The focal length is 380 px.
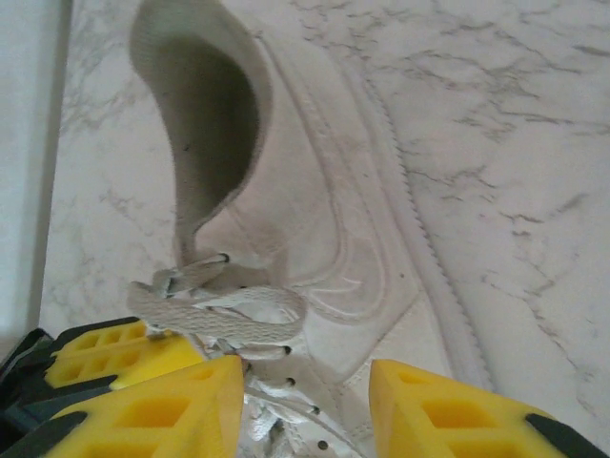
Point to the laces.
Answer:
[224, 311]

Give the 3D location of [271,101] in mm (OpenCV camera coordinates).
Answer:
(-12, -47, 135)

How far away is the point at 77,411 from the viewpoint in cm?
6.5

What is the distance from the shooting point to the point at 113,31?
0.411m

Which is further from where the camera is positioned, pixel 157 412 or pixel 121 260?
pixel 121 260

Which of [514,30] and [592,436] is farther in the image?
[514,30]

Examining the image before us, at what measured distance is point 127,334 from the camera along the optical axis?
186 mm

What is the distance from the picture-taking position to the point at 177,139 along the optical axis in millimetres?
169

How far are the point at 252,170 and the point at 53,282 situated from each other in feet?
1.527

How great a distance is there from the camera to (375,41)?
0.208m

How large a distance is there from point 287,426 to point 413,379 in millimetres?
76

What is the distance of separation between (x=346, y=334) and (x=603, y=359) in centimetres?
9.8

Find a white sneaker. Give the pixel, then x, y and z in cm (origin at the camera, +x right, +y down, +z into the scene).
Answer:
(315, 220), at (0.4, -0.4, 13.4)

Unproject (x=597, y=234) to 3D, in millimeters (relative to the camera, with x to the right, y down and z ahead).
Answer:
(113, 1, 143)

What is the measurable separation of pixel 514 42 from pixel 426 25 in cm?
4.5

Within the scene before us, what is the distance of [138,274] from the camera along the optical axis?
0.347 m

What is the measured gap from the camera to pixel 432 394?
0.235 ft

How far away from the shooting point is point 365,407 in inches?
5.39

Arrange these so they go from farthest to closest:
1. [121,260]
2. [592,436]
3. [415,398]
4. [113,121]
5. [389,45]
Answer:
[113,121], [121,260], [389,45], [592,436], [415,398]
